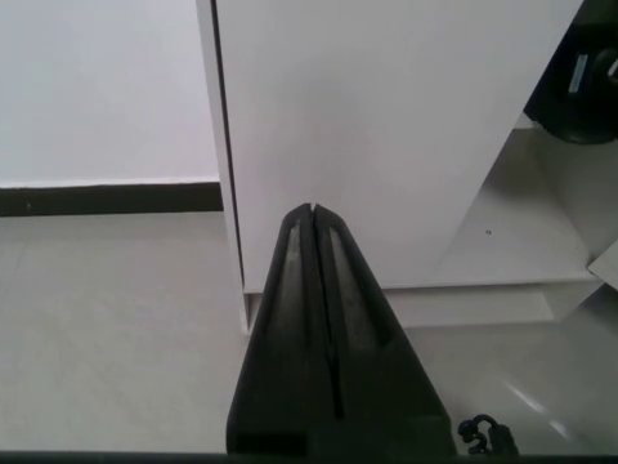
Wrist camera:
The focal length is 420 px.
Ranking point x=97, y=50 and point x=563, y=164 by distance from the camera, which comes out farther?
Point x=563, y=164
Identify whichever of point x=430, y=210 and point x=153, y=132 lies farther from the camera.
Point x=153, y=132
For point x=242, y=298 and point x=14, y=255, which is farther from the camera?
Point x=14, y=255
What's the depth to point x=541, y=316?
59.2 cm
